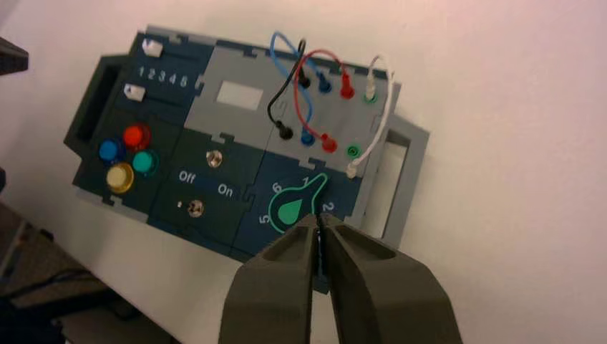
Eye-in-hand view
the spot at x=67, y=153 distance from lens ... 0.465 m
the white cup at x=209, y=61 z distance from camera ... not in frame
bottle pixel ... no bottle visible
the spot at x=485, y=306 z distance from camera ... 0.315 m
